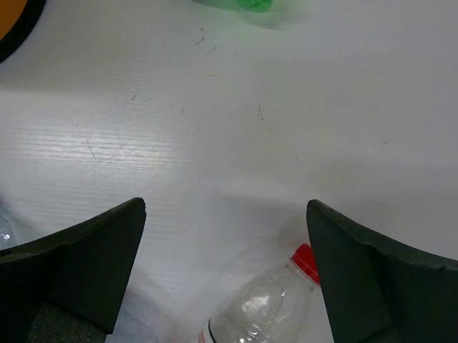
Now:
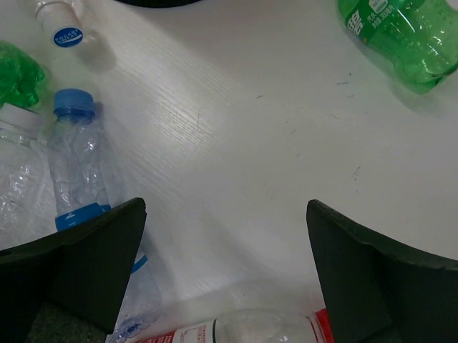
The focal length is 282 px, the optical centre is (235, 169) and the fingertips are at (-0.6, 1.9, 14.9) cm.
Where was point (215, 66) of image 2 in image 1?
[76, 94]
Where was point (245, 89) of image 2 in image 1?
[117, 98]
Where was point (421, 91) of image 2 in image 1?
[266, 8]
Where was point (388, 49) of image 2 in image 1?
out of view
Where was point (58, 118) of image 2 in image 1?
out of view
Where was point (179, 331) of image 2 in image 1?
out of view
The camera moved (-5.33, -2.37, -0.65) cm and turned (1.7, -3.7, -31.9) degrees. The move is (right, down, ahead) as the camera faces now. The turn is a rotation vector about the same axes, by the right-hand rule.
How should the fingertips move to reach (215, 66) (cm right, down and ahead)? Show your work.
In image 1: (76, 94)
Lens distortion: small
Corrected for the turn = (76, 94) rotated by (-1.7, 3.7, 31.9) degrees = (158, 40)
Disparity in x = 158 - 215 = -57 px
Pixels from centre = 158 - 235 = -77 px
Depth = (focal length × move right - pixels from centre × move ahead) / disparity = (282 × (-5.33) - (-77) × (-0.65)) / (-57) = (-1503.06 - 50.05) / (-57) = -1553.11 / (-57) = 27.2 cm
Right of the camera = (x - centre x) × depth / focal length = (215 - 235) × 27.2 / 282 = -1.9 cm
Down from the camera = (y - centre y) × depth / focal length = (66 - 169) × 27.2 / 282 = -9.9 cm
From the fingertips = (right, down, depth) - fingertips = (-1.9, -9.9, 27.2) - (-0.6, 1.9, 14.9) = (-1.3, -11.8, 12.3) cm
If I closed now, would that point be between the fingertips? no
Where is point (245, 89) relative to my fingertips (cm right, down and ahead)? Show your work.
In image 1: (117, 98)
Lens distortion: small
Corrected for the turn = (117, 98) rotated by (-1.7, 3.7, 31.9) degrees = (189, 63)
Disparity in x = 189 - 245 = -56 px
Pixels from centre = 189 - 235 = -46 px
Depth = (focal length × move right - pixels from centre × move ahead) / disparity = (282 × (-5.33) - (-46) × (-0.65)) / (-56) = (-1503.06 - 29.9) / (-56) = -1532.96 / (-56) = 27.4 cm
Right of the camera = (x - centre x) × depth / focal length = (245 - 235) × 27.4 / 282 = 1.0 cm
Down from the camera = (y - centre y) × depth / focal length = (89 - 169) × 27.4 / 282 = -7.8 cm
From the fingertips = (right, down, depth) - fingertips = (1.0, -7.8, 27.4) - (-0.6, 1.9, 14.9) = (1.6, -9.7, 12.5) cm
If I closed now, would that point be between the fingertips? no
